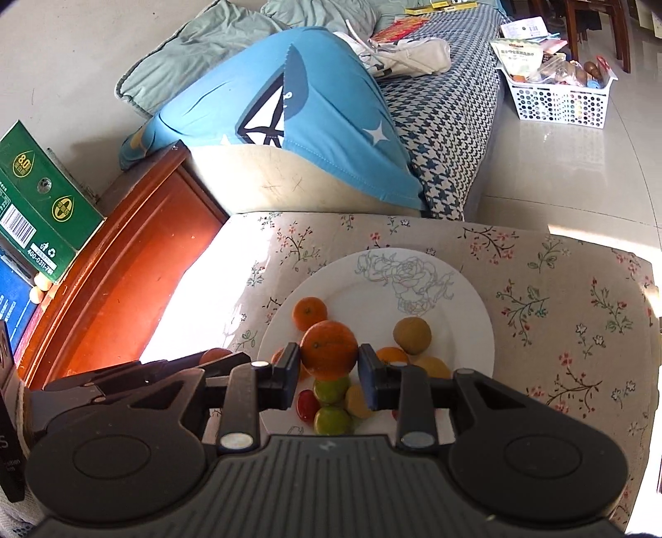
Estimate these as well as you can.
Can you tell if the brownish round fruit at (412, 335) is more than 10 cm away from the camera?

Yes.

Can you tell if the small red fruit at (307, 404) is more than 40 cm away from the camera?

No.

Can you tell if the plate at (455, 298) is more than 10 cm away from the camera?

Yes.

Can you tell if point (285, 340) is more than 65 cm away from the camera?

No.

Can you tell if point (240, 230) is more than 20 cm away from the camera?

Yes.

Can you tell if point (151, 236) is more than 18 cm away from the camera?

Yes.

